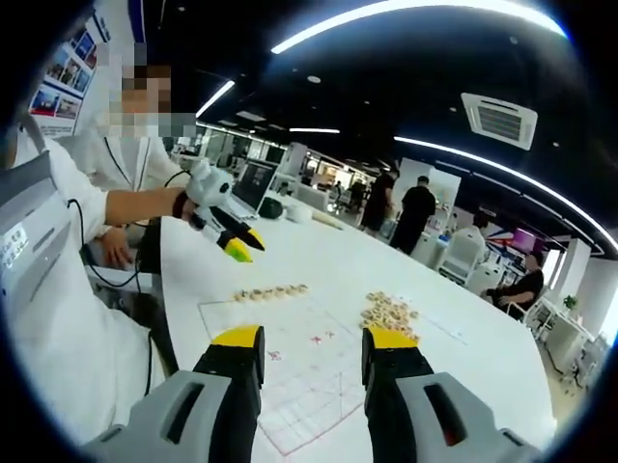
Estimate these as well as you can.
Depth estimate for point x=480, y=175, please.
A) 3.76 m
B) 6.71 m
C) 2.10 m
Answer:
A
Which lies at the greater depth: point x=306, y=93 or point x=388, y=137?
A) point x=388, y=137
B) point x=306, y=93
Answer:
A
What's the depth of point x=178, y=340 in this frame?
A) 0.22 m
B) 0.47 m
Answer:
A
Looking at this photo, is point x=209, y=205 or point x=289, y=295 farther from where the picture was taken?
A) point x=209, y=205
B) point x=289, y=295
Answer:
B
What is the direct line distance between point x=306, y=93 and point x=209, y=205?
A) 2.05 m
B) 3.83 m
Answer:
B
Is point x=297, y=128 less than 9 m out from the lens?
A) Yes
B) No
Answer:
A
